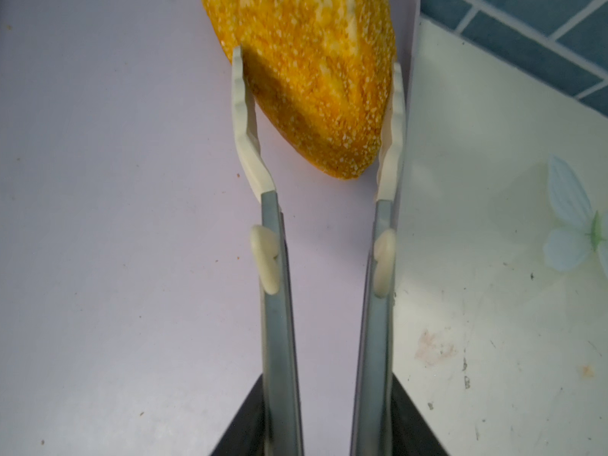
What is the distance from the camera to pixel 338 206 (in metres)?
0.180

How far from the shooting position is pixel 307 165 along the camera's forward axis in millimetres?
180

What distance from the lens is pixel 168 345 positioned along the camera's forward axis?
168 mm

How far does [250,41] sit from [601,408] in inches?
13.83

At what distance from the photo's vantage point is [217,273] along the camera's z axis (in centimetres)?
17.2

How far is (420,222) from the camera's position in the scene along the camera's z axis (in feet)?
0.607

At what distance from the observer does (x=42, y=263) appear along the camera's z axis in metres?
0.169

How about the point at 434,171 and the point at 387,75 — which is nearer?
the point at 387,75

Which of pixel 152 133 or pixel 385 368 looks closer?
pixel 385 368

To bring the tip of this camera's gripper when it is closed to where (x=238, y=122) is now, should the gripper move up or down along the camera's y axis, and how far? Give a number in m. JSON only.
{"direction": "up", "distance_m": 0.099}

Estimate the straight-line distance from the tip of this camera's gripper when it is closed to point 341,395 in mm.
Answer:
97

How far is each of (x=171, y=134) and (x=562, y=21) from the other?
11.07 inches

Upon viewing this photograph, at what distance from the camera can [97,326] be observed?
0.168m

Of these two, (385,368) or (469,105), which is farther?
(469,105)

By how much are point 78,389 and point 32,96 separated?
0.560 ft

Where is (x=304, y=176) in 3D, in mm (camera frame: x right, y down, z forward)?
(1, -32, 179)

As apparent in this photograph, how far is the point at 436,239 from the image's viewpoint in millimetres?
185

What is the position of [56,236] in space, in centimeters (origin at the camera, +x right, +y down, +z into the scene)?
(-15.1, 0.5, 17.1)

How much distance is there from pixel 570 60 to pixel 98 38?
340 millimetres

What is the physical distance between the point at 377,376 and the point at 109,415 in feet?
0.601

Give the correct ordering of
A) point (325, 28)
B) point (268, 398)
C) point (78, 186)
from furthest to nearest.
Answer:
point (78, 186) → point (325, 28) → point (268, 398)

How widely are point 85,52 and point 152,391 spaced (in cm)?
20.5

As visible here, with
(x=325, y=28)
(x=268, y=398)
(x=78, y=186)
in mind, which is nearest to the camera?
(x=268, y=398)

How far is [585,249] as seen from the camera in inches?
7.45

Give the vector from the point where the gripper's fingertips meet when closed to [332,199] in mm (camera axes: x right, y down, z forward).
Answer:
(14, -72, 88)

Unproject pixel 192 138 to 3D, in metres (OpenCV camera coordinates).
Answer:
(-0.072, -0.054, 0.177)

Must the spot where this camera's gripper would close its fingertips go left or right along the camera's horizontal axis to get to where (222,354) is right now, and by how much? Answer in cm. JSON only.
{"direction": "left", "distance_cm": 5.8}
